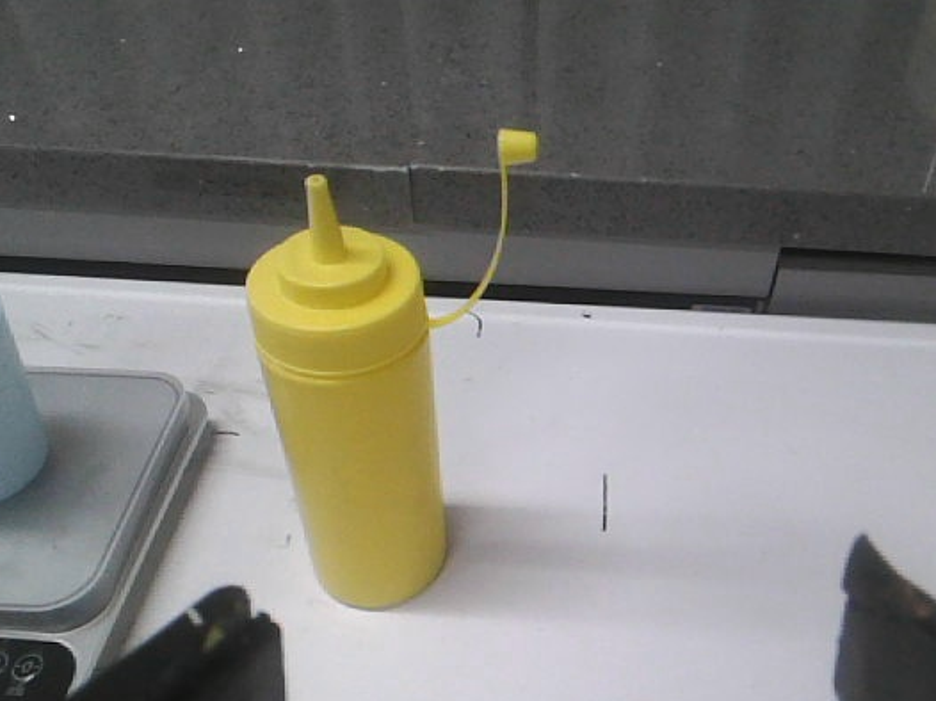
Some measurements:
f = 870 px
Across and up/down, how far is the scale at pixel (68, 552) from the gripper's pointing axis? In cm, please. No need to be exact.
In the gripper's own frame, pointing the fingers straight at the scale at pixel (68, 552) calls for a shift of 20 cm to the left and 12 cm down.
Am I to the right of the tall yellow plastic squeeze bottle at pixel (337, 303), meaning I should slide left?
Yep.
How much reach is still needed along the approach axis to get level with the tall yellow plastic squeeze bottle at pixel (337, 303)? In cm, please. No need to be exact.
The tall yellow plastic squeeze bottle at pixel (337, 303) is 19 cm ahead.
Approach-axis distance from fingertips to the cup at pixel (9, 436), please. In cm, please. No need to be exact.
Around 24 cm forward.
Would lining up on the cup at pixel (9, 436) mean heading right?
Nope.
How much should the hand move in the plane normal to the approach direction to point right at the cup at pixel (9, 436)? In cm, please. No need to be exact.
To line the gripper up with the cup at pixel (9, 436) in its own frame, it should move 23 cm to the left and 7 cm down.
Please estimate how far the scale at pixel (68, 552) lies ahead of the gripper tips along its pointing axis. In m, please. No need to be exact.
The scale at pixel (68, 552) is 0.23 m ahead.
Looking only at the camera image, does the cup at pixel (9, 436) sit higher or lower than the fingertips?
The cup at pixel (9, 436) is higher in the camera image.
